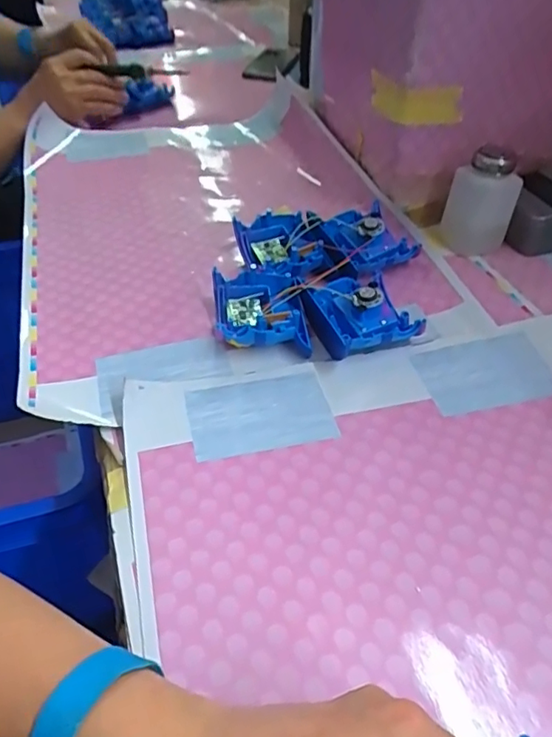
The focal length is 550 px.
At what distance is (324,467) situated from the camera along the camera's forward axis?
1.277 ft

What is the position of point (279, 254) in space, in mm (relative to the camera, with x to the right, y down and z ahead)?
(3, -111, 541)

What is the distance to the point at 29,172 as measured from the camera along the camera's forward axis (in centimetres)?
68.2

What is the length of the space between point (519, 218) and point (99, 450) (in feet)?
1.552

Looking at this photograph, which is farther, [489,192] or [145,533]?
[489,192]

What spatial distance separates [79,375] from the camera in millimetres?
455

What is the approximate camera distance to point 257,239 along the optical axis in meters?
0.566

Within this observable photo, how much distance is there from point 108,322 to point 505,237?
1.379 feet

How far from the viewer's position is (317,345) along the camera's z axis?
19.70 inches

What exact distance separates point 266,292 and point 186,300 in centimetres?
8.0

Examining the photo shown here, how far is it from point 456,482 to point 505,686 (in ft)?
0.424

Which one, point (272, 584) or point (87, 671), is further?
point (272, 584)

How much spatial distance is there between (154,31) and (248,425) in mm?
1279

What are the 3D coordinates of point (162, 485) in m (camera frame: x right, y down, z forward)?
(-0.078, 0.080, 0.374)

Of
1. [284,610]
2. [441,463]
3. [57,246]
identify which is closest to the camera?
[284,610]

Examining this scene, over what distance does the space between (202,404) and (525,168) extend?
46.9cm

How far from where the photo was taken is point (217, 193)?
703 mm

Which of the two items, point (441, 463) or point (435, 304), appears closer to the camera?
point (441, 463)

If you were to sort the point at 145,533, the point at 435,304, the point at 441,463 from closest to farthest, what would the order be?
the point at 145,533 → the point at 441,463 → the point at 435,304

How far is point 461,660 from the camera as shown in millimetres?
300

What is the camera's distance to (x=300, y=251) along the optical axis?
520 mm

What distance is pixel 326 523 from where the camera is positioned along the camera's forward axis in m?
0.358

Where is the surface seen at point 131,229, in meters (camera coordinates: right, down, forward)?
(-0.163, -0.156, 0.617)
